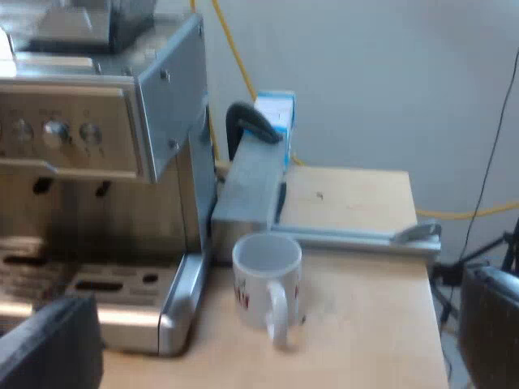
**Question:** Next, the distance between the white mug located at <263, 275> and the black clamp located at <251, 121>. Give it in mm. Roughly is fine.
**Answer:** 399 mm

**Question:** Please compare the blue-and-white box located at <278, 109> and the white mug located at <263, 275> and say which is nearer to the camera.
**Answer:** the white mug

**Question:** What's the minimum gripper opening that fits around the white mug located at <263, 275> (mm)? Roughly is fine.
**Answer:** 79 mm

**Question:** How long is it, the white mug located at <263, 275> (mm)? Roughly is fine.
**Answer:** 129 mm

**Question:** Quick one: depth of the black clamp located at <251, 121> (mm)? Roughly is fine.
**Answer:** 875 mm

